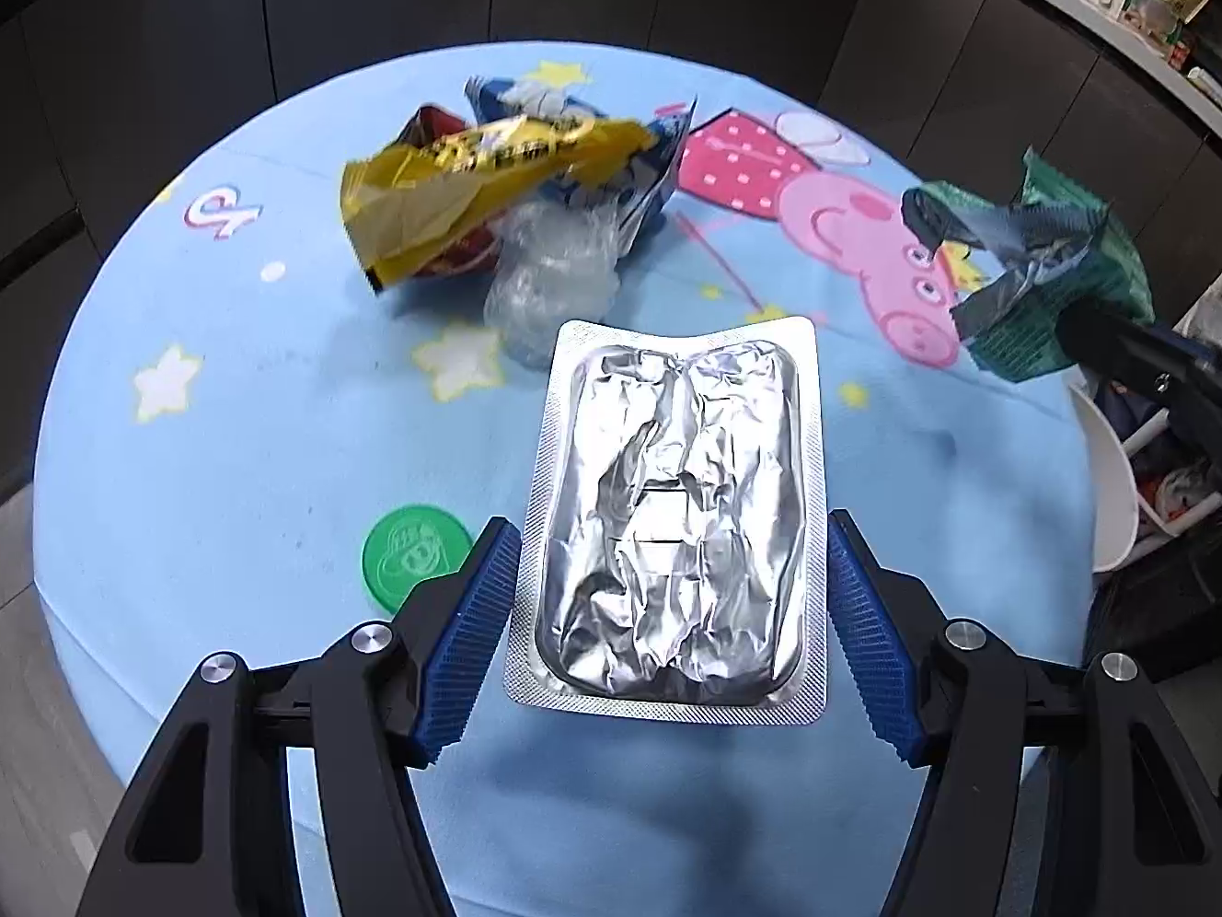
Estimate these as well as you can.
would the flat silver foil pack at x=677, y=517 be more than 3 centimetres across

yes

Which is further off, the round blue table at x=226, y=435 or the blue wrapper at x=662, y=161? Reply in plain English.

In terms of distance to the camera, between the round blue table at x=226, y=435 and the blue wrapper at x=662, y=161 the larger belongs to the blue wrapper.

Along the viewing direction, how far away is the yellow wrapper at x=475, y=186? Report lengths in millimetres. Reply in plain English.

In camera coordinates, the yellow wrapper at x=475, y=186 has a depth of 177 millimetres.

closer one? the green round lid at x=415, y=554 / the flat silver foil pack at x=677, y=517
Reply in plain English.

Checking the green round lid at x=415, y=554 against the flat silver foil pack at x=677, y=517, the one with less depth is the flat silver foil pack.

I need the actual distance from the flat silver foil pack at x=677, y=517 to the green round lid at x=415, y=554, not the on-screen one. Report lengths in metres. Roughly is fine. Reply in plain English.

The distance of the flat silver foil pack at x=677, y=517 from the green round lid at x=415, y=554 is about 0.09 metres.

